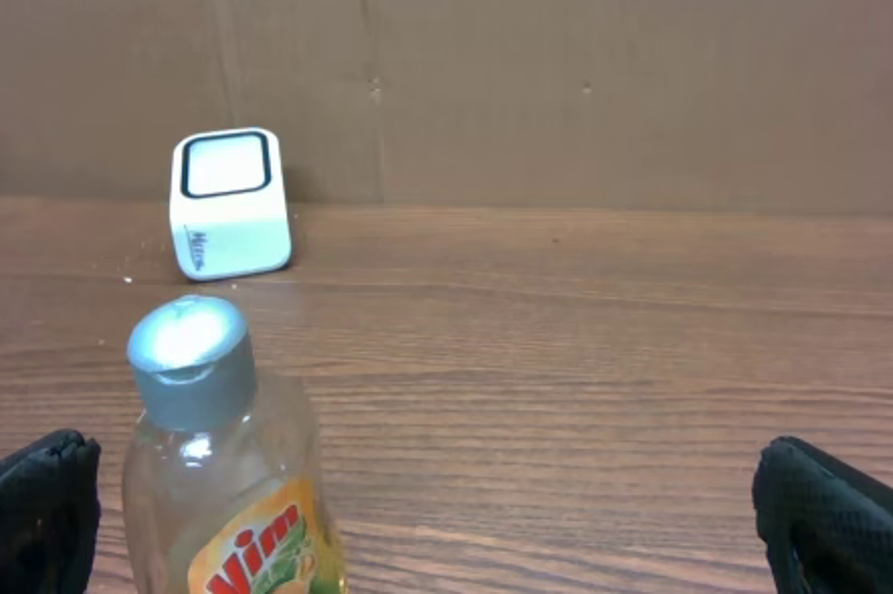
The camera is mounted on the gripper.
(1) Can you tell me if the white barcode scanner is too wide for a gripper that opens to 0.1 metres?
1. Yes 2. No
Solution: 2.
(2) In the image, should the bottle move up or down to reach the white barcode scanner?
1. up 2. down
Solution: 1.
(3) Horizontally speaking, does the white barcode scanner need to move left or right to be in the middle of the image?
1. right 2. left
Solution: 1.
